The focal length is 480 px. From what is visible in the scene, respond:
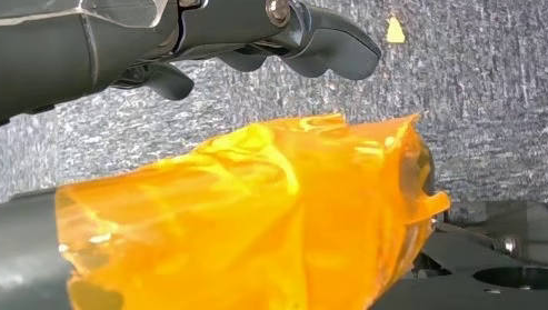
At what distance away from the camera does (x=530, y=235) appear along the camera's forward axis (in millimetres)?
429

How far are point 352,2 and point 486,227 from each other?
0.263 meters

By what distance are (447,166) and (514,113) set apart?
74mm

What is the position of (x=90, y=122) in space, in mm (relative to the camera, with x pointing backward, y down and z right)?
(-735, -50, -287)

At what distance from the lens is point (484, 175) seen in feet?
1.506

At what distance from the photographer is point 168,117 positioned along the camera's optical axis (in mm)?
653

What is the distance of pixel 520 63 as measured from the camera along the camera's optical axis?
448 mm

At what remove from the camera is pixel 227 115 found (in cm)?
60.2

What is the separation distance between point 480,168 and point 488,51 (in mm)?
108

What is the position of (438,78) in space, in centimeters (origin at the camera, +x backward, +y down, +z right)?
(-48.1, -7.4, 15.9)

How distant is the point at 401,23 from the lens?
0.498m

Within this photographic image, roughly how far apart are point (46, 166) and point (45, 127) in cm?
6.7

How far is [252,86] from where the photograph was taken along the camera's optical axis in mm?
584

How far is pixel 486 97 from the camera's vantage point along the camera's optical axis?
460mm

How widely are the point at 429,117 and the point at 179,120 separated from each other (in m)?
0.322

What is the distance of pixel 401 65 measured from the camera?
1.635 ft

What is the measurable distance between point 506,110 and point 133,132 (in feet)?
1.567

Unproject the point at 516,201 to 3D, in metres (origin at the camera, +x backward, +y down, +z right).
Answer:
(-0.437, 0.042, 0.214)
